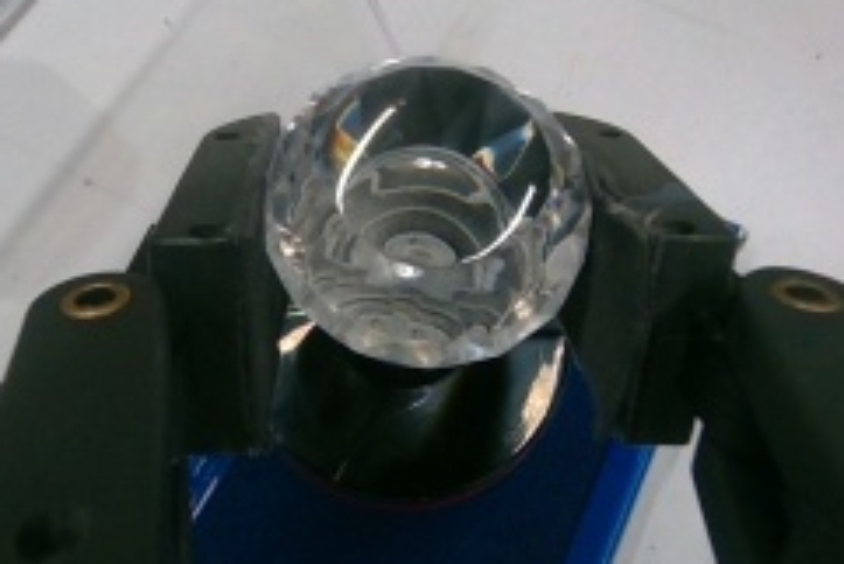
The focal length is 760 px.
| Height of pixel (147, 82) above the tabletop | 0.0 cm |
